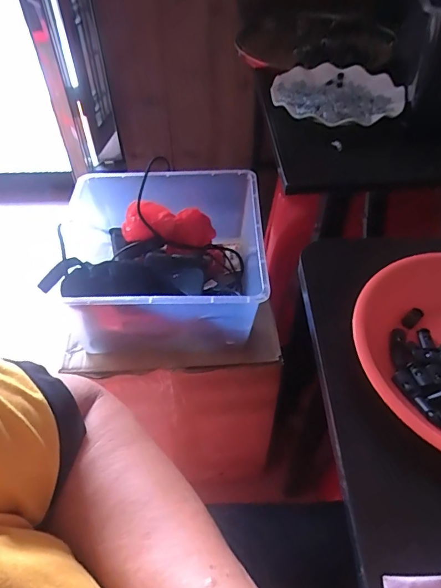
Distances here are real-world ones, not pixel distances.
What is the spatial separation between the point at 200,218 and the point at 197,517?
22.29 inches

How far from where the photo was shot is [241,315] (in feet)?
1.882

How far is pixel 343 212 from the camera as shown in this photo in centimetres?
55.4

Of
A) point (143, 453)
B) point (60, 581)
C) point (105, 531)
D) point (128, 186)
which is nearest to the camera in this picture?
point (60, 581)

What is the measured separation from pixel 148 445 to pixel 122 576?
0.074m

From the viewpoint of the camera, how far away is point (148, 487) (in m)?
0.243

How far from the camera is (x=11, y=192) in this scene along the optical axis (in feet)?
5.956

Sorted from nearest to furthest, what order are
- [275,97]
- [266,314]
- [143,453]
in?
[143,453] < [275,97] < [266,314]

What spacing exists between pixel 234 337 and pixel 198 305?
11.4 centimetres

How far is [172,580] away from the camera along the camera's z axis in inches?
7.99

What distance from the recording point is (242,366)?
2.105ft

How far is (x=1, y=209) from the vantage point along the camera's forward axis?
6.083 ft

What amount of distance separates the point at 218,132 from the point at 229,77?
222mm

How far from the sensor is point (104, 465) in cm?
25.3

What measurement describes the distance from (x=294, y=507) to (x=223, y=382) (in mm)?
233

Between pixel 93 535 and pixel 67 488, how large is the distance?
3.1 centimetres

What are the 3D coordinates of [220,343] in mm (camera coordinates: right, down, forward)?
(0, 74, 646)

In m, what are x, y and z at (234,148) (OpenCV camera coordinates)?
(0.049, -0.507, 1.492)

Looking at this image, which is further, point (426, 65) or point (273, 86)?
point (273, 86)

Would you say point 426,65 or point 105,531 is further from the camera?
point 426,65

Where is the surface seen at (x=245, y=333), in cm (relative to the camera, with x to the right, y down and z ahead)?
(3.6, 5.7, 61.9)

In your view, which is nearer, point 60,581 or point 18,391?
point 60,581

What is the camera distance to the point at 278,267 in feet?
3.176
